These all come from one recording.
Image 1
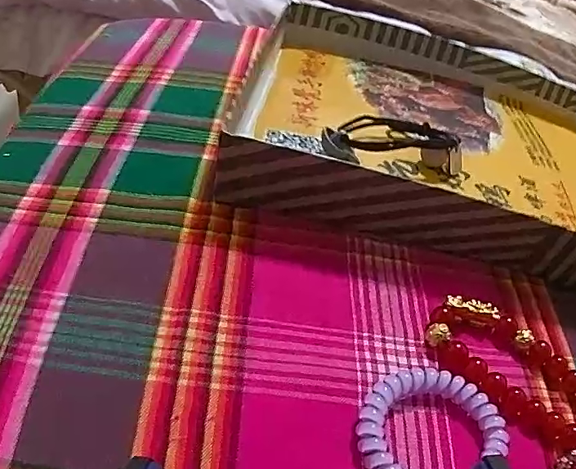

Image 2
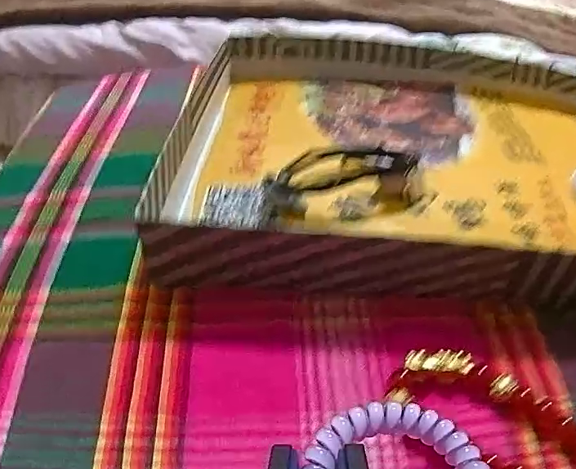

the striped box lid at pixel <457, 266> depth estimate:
18 cm
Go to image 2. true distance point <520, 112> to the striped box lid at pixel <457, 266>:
22 cm
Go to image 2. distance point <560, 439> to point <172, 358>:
14 cm
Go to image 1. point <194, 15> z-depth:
62 cm
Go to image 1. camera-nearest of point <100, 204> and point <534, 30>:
Point <100, 204>
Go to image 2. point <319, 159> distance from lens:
26 cm
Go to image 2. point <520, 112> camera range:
34 cm
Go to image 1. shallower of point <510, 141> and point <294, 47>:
Point <510, 141>
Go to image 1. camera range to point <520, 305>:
21 cm
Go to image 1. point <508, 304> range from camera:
21 cm
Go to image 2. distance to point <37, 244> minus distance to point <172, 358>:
5 cm
